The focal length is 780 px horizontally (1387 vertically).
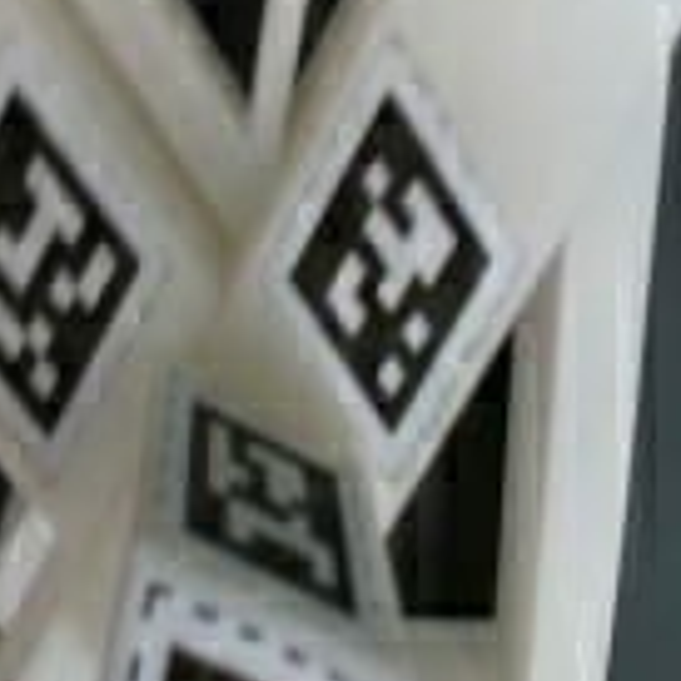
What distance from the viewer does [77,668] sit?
10.6 cm

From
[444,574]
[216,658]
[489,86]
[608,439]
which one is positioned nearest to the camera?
[216,658]

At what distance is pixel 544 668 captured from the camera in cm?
20.6

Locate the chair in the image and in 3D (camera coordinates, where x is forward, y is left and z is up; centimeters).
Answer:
[290,355], at (10.5, 0.7, -0.1)

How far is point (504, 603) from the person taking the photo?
22.5 centimetres

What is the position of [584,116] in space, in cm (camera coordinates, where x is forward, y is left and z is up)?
(10.4, -3.2, 1.6)

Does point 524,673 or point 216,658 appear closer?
point 216,658

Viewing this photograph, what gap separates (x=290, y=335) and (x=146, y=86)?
27 mm

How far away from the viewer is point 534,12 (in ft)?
0.331

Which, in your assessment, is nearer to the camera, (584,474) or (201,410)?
(201,410)

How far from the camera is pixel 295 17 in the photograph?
0.104 meters

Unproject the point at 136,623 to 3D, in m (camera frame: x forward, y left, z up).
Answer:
(0.075, 0.020, -0.015)

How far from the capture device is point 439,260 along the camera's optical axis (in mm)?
105

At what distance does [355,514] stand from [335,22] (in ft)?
0.137

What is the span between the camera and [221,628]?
0.251 feet

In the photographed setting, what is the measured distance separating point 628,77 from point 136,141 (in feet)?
0.209

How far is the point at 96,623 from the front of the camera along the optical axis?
0.347 ft

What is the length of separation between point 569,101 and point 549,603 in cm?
11.6
